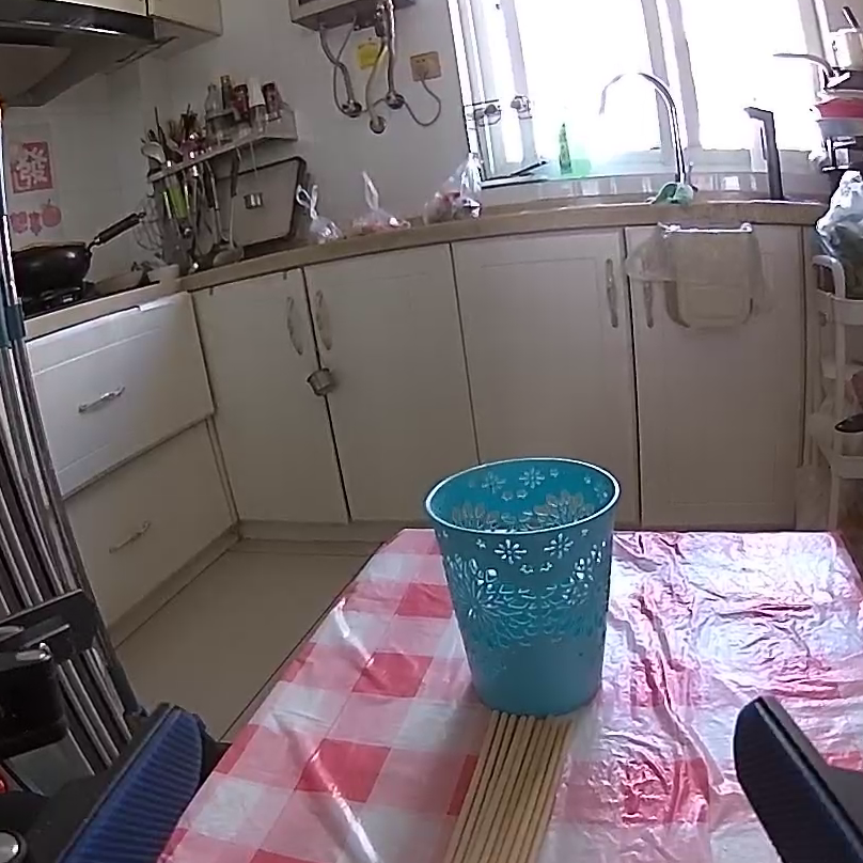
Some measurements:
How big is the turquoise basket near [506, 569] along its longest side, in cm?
19.4 centimetres
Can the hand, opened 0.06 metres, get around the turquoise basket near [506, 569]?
no
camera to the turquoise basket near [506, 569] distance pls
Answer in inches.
16.0 inches
